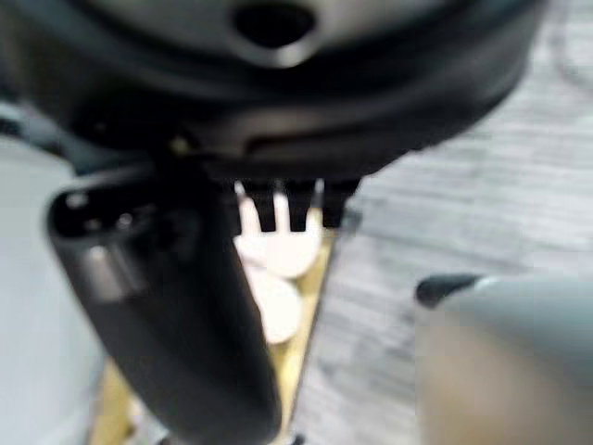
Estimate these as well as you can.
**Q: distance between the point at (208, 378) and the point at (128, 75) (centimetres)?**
Around 6.6 cm.

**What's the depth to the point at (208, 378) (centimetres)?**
Looks like 6.9 cm.

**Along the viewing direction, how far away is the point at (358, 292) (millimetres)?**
The camera is 663 mm from the point at (358, 292).

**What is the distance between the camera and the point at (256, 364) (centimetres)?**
7.8 cm or so.

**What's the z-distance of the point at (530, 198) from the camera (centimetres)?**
The point at (530, 198) sits about 55.4 cm away.

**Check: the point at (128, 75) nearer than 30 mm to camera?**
no

